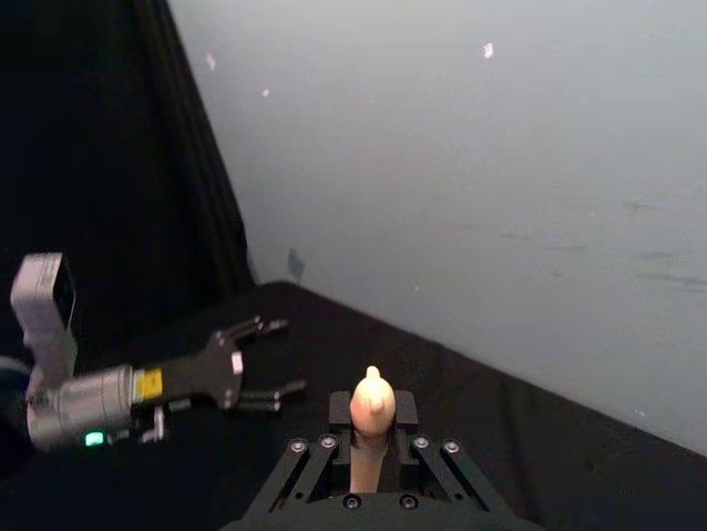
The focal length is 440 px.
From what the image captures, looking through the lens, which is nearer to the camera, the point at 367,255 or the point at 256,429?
the point at 256,429

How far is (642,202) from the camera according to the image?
13.70 inches

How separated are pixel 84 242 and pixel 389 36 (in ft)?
2.36

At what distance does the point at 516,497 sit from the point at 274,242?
0.67 meters

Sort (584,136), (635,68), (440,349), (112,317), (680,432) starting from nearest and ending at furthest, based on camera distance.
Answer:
1. (635,68)
2. (584,136)
3. (680,432)
4. (440,349)
5. (112,317)

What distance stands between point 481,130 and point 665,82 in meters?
0.16

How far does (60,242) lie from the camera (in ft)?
2.73

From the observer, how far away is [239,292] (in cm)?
104.4

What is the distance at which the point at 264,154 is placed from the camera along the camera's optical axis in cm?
80.4

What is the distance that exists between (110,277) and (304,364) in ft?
1.73

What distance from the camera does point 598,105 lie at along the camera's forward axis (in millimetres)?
346

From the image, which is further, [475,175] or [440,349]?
[440,349]

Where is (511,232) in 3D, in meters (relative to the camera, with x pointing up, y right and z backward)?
(0.035, 0.164, -0.454)

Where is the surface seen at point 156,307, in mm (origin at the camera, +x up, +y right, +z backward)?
(-94, -438, -966)

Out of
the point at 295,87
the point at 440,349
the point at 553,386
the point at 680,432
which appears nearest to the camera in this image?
the point at 680,432

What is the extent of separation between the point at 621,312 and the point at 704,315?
6.2 cm

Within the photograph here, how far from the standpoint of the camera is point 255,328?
17.28 inches

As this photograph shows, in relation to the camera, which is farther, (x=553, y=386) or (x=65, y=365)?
(x=553, y=386)

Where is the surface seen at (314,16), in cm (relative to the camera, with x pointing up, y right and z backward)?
(32.3, -5.1, -56.2)

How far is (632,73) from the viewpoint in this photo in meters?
0.32

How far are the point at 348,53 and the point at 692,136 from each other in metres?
0.38

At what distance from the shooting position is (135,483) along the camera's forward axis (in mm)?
462

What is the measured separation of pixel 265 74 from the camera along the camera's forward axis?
2.303 feet
